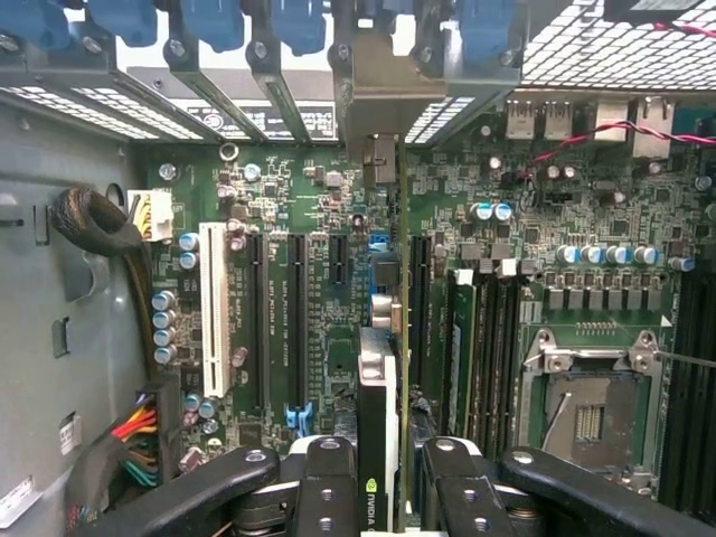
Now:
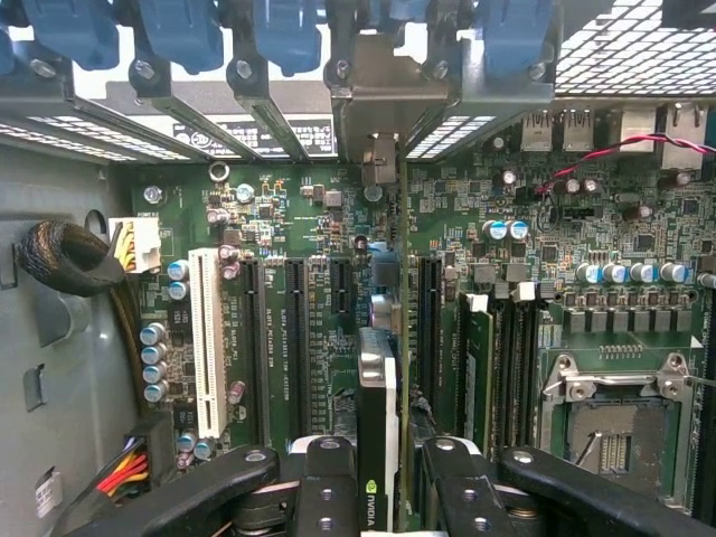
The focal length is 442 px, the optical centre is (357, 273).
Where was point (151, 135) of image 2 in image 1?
[173, 112]
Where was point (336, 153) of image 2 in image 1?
[336, 138]
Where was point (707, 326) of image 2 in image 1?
[676, 306]
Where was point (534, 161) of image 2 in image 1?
[518, 149]
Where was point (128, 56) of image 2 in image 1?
[163, 36]
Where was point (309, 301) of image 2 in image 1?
[308, 274]
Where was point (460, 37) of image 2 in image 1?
[442, 28]
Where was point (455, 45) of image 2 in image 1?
[439, 35]
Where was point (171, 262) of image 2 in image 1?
[183, 234]
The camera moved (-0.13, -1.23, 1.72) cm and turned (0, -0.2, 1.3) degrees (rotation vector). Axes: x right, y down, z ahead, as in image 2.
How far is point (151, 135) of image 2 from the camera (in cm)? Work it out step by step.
Match in image 1: (173, 112)
Lens distortion: small
Without the rotation = (173, 112) rotated by (0, 0.2, -1.3) degrees = (171, 116)
Parallax in x = 171 - 151 = 20 px
Pixels from centre = 171 - 357 = -186 px
Depth = (focal length × move right - pixels from centre × move ahead) / parallax = (442 × (-0.13) - (-186) × 1.72) / 20 = (-57.46 - (-319.92)) / 20 = 262.46 / 20 = 13.1 cm
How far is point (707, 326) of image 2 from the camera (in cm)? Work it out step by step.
Match in image 1: (676, 306)
Lens distortion: small
Without the rotation = (676, 306) rotated by (0, 0.2, -1.3) degrees = (679, 299)
Parallax in x = 679 - 707 = -28 px
Pixels from centre = 679 - 357 = 322 px
Depth = (focal length × move right - pixels from centre × move ahead) / parallax = (442 × (-0.13) - 322 × 1.72) / (-28) = (-57.46 - 553.84) / (-28) = -611.3 / (-28) = 21.8 cm
